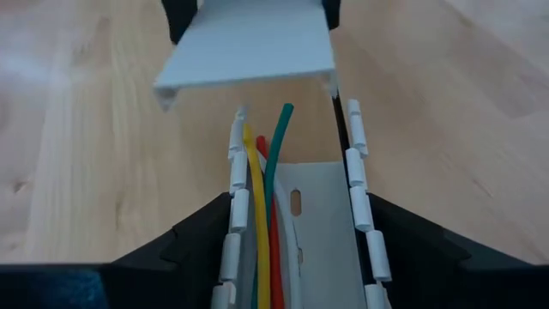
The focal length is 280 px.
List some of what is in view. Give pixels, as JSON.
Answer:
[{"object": "cables", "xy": [267, 206]}]

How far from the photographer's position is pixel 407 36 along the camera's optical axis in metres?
0.191

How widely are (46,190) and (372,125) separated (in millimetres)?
178

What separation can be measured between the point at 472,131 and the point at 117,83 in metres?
0.217

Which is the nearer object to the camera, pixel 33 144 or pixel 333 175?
pixel 333 175

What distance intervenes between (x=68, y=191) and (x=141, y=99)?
0.225 ft

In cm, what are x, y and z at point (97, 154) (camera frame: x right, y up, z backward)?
(-10.1, 0.1, -15.6)

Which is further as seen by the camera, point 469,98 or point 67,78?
point 67,78

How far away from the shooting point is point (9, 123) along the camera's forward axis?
17.3 cm

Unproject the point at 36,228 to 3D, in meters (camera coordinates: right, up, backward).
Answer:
(-0.117, -0.035, -0.134)

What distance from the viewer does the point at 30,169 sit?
15.3 centimetres

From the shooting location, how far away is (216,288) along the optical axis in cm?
8.0

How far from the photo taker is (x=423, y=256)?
0.227ft

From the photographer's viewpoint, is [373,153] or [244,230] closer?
[244,230]

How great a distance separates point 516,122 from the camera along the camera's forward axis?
14.5 cm

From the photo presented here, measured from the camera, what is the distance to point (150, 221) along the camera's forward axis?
0.432ft

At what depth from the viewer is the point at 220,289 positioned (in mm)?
81

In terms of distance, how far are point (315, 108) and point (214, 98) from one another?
0.063 meters
